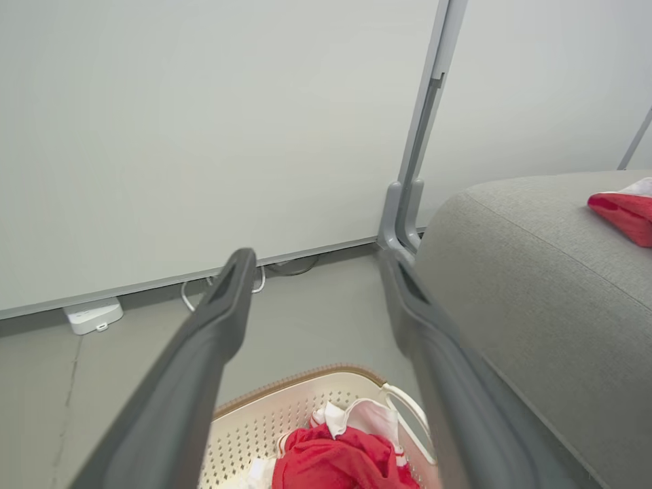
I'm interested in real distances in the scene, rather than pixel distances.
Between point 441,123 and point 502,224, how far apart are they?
386mm

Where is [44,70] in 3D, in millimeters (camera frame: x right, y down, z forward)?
(-385, -237, 430)

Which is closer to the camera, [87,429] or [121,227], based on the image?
[87,429]

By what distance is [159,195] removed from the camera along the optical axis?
0.594 m

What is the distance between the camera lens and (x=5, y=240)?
0.520 m

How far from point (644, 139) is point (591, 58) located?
2.042ft

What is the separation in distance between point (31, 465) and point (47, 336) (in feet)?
0.840

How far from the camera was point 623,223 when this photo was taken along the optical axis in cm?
43.2

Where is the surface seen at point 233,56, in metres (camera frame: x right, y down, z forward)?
(-0.150, -0.306, 0.524)

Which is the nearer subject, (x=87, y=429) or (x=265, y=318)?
(x=87, y=429)

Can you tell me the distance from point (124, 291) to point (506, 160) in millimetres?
1063

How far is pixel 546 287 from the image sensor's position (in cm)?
44.1

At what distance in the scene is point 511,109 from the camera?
2.856ft

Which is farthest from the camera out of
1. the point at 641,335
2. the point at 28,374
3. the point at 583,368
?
the point at 28,374

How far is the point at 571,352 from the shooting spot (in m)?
0.412

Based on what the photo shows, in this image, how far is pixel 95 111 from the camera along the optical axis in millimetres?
483

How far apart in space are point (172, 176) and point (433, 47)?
23.24 inches

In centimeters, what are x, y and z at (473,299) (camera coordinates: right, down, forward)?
(24.5, 9.2, 55.0)

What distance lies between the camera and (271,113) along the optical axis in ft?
1.977

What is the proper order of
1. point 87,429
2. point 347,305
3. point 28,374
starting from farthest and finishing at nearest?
1. point 347,305
2. point 28,374
3. point 87,429

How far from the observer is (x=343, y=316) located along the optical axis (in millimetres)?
764

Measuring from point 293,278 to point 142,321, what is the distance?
34.7 cm

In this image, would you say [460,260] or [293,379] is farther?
[460,260]
